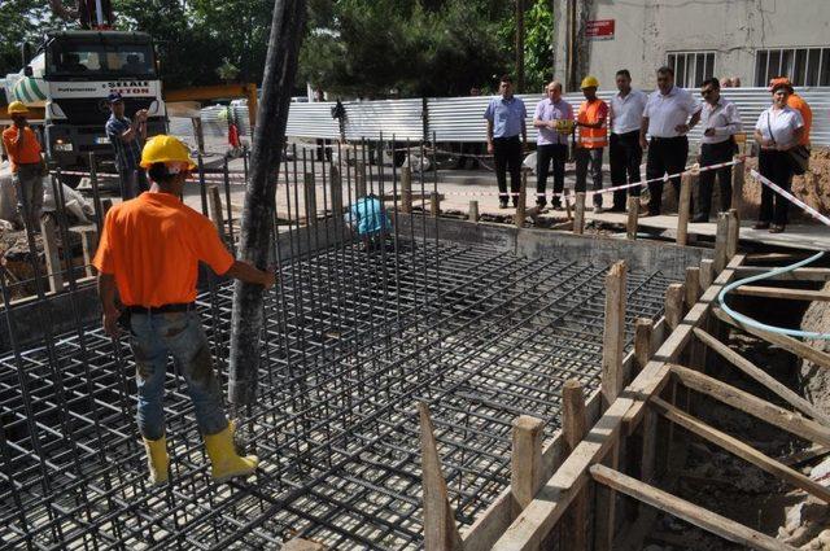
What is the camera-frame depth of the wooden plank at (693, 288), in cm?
556.2
